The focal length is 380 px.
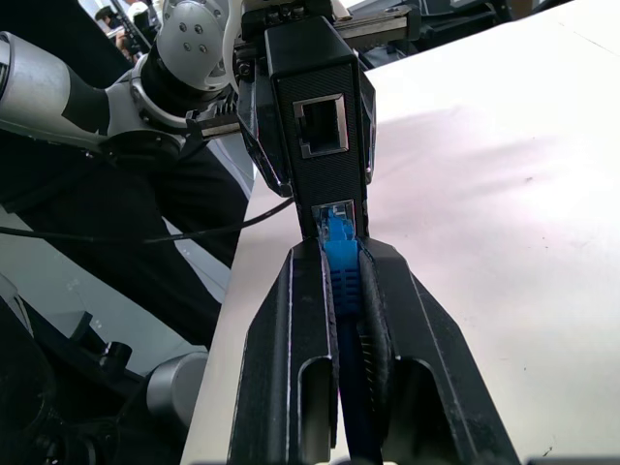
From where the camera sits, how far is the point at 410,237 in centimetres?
28.4

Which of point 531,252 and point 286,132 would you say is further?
point 531,252

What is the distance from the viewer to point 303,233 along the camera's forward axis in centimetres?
10.7

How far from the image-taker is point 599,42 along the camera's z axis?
0.38 metres

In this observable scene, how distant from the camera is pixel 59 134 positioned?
267 millimetres

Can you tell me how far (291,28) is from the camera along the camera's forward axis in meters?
0.11

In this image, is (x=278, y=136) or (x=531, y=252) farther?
(x=531, y=252)

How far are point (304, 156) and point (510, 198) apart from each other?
0.745ft

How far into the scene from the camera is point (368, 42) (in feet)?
0.46

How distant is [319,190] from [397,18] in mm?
79

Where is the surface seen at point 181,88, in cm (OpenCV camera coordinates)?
(-8.4, -9.8, 25.9)

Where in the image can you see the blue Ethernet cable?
(341, 277)

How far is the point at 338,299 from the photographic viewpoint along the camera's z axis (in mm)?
81

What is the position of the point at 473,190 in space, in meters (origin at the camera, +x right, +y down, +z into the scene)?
(0.130, -0.032, 0.294)

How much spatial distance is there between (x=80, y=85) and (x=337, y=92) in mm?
257

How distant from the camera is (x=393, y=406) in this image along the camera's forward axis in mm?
62

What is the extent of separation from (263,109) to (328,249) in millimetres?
51

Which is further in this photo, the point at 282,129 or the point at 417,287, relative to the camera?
the point at 282,129
